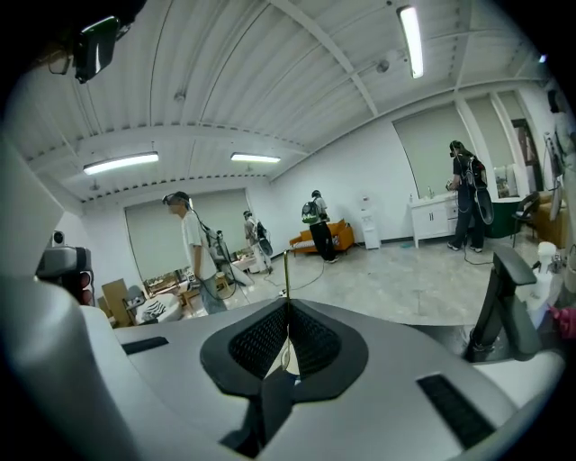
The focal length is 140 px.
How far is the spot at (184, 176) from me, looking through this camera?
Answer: Depth: 2755 mm.
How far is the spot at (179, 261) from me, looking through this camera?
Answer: Depth: 2894 mm.
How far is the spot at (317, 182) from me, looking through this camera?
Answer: Depth: 3655 mm.
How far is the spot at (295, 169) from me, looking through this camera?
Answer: Depth: 4025 mm.
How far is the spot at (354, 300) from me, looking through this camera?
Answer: Depth: 1426 mm.
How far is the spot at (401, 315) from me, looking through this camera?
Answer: Depth: 924 mm.
